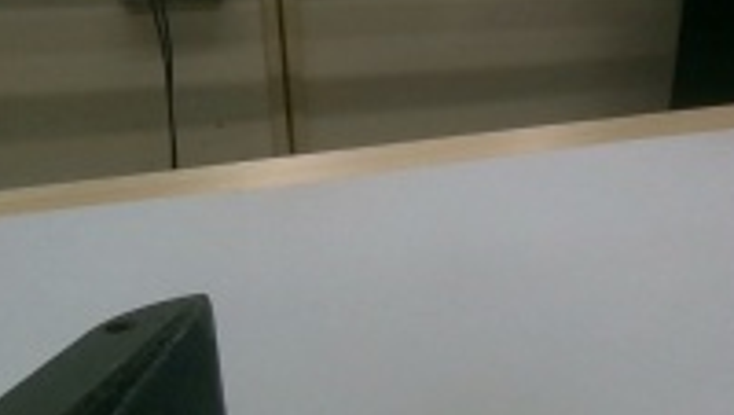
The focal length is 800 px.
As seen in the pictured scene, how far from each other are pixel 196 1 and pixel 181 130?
0.746 ft

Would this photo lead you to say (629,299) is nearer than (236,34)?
Yes

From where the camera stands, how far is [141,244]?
1.287 ft

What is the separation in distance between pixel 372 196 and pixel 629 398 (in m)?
0.203

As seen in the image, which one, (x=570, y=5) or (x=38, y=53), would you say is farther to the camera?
(x=570, y=5)

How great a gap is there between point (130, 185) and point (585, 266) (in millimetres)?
290

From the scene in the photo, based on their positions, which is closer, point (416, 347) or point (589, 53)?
point (416, 347)

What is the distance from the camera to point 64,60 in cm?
142.8

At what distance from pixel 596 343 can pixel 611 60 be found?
1.641m

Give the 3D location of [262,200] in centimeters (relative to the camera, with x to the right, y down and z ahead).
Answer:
(-5.2, -0.3, 43.4)

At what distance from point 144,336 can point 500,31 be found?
5.541 ft

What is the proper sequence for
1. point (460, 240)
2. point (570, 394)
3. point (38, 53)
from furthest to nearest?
point (38, 53)
point (460, 240)
point (570, 394)

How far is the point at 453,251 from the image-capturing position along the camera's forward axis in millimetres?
374

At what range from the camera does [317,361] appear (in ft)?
0.982

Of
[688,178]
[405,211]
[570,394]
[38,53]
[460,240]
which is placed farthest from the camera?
[38,53]

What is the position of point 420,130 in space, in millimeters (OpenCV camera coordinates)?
(118, -162, 1721)

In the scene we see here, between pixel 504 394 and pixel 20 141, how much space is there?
4.380ft

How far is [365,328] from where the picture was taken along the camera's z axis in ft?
1.045

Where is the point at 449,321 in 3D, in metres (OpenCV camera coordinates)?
(0.034, 0.046, 0.319)

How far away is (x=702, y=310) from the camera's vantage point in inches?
12.47

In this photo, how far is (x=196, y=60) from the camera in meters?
1.504

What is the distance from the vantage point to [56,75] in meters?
1.433

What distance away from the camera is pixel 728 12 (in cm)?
142.6
